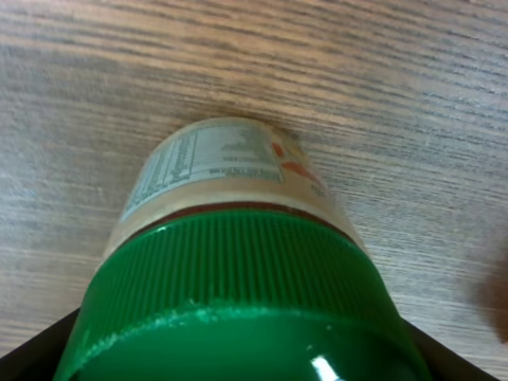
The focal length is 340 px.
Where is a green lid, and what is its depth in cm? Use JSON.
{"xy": [239, 295], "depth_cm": 4.8}
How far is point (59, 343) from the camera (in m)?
0.068
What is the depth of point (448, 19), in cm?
10.5
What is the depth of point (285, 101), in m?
0.115
